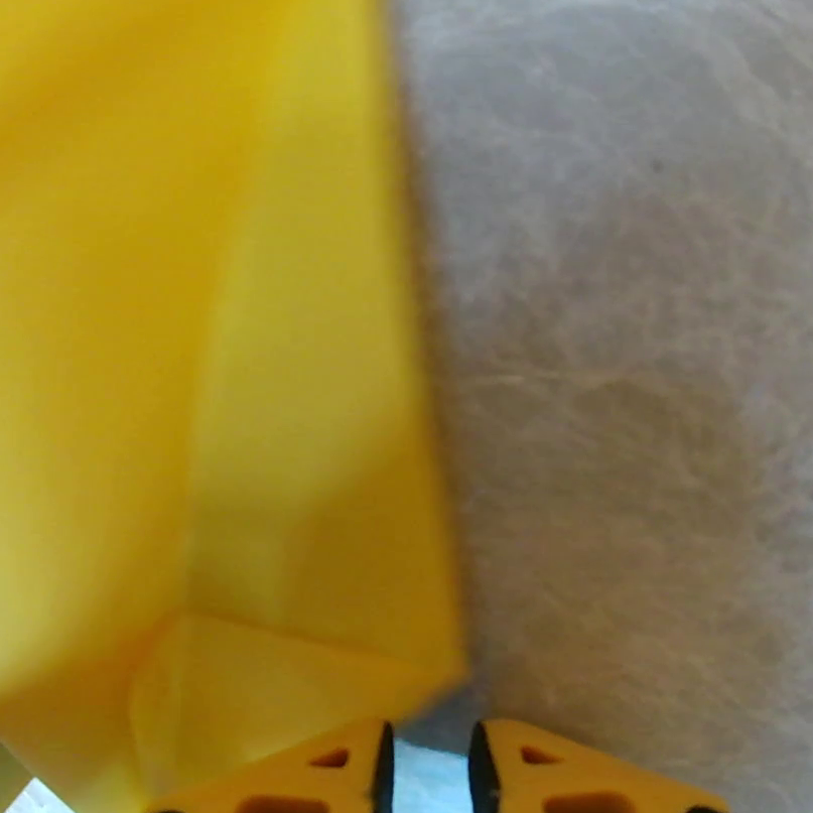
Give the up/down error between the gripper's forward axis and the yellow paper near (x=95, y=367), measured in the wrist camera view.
Up 0.048 m

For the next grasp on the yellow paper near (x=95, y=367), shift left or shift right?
Left

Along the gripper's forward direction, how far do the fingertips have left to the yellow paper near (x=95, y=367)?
0.020 m

